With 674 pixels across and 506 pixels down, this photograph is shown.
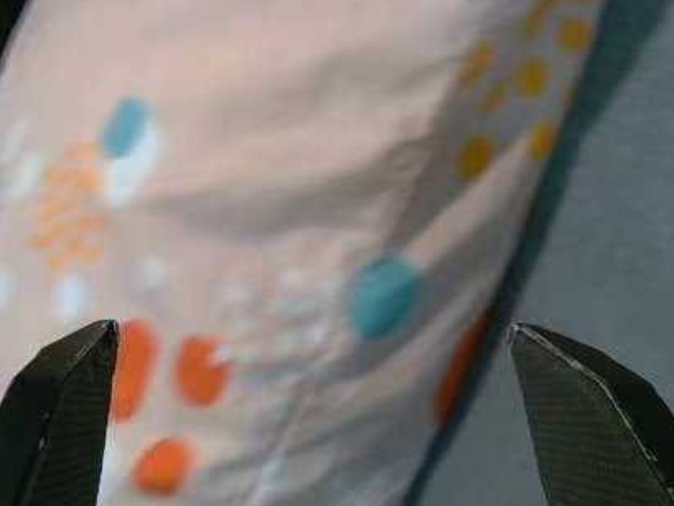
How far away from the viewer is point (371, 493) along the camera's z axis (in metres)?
0.224

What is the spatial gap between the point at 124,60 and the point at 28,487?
0.175 metres

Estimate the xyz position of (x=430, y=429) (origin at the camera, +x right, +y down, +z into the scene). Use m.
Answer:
(0.031, 0.059, 0.227)

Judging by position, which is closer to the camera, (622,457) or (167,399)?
(622,457)

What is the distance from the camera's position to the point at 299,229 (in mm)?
199

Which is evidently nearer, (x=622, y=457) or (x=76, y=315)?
(x=622, y=457)

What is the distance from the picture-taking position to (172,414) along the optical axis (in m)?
0.196

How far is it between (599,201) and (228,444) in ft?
0.442

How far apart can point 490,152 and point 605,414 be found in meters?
0.147

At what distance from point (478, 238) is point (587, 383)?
133 mm

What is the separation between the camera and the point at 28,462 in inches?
2.80

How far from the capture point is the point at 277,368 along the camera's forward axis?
20.2 cm

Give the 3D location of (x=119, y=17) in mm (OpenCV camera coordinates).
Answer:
(-74, -81, 220)

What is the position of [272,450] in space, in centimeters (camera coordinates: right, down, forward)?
(-2.0, 6.2, 20.7)

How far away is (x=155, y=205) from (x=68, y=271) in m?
0.040

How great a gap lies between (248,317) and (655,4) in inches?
6.31

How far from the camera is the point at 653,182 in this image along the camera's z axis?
204mm

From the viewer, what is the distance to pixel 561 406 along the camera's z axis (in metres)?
0.101

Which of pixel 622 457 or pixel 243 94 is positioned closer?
pixel 622 457

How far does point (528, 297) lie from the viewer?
0.221m

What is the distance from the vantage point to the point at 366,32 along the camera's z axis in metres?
0.199
